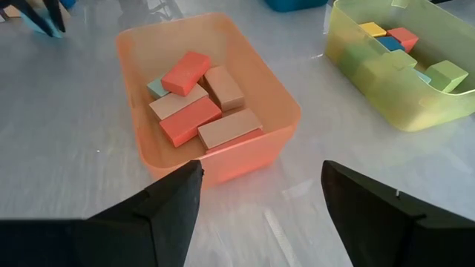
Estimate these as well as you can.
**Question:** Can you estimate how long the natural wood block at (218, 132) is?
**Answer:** 62 millimeters

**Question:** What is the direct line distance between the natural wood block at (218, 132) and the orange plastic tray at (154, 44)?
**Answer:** 129 millimeters

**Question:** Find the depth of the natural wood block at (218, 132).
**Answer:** 240 millimeters

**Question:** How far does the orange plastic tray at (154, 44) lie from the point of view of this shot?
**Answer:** 273 millimeters

